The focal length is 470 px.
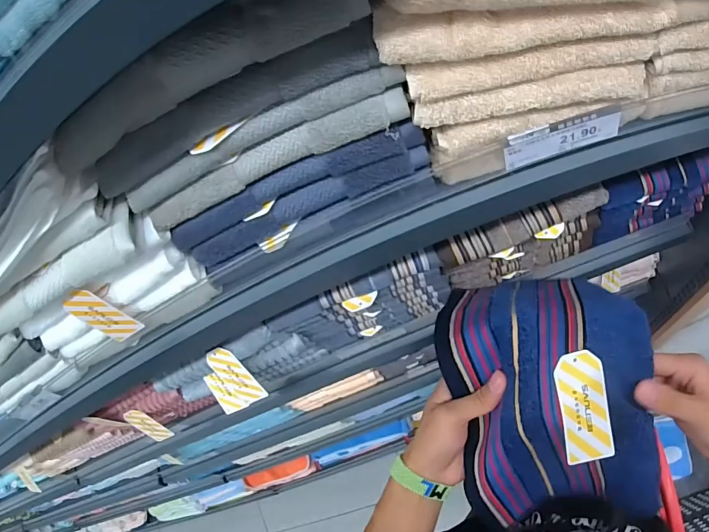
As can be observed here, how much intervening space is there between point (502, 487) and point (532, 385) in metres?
0.106

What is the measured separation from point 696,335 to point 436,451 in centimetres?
133.6

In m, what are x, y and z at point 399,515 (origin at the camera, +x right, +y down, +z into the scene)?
(0.030, 0.225, 0.382)

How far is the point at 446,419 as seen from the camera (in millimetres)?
373

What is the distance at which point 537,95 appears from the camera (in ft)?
0.938

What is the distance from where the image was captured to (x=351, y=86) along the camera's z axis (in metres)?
0.280

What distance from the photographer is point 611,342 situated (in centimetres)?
31.7

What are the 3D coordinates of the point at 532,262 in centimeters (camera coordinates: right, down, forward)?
(21.3, -0.7, 53.6)

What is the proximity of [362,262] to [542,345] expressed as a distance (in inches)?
7.06

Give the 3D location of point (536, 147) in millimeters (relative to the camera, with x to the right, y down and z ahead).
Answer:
(134, -95, 332)

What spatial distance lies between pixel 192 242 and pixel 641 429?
1.237 feet

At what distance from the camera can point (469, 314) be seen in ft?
1.335

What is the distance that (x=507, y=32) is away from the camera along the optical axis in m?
0.244

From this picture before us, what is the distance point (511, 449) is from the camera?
34.2cm

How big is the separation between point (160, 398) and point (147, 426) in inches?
2.90

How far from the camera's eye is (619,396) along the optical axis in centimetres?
29.2

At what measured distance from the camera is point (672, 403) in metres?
0.274

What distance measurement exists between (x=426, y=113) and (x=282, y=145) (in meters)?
0.097
